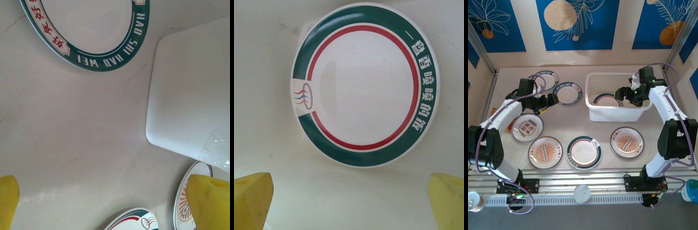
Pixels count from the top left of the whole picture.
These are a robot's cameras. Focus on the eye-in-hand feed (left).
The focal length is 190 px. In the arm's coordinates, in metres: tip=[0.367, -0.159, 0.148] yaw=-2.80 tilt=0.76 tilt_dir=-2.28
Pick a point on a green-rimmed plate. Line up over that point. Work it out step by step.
Green-rimmed plate: at (103, 60)
Going straight down, the gripper lands at: (22, 140)
Error right in the image ≈ 0.097 m
Error up in the image ≈ 0.088 m
Image right, in the arm's axes = (cos(yaw), sin(yaw)) = (cos(-2.80), sin(-2.80)) = (-0.942, -0.335)
Image up, in the arm's axes = (-sin(yaw), cos(yaw)) = (0.335, -0.942)
Move = error right · image right + error up · image up = 0.097 · (-0.942, -0.335) + 0.088 · (0.335, -0.942) = (-0.062, -0.115) m
Target = tip + move = (0.367, -0.159) + (-0.062, -0.115) = (0.305, -0.274) m
Length of the move = √((-0.062)² + (-0.115)²) = 0.131 m
Already lined up (within 0.02 m)? 0.131 ≥ 0.02, so no
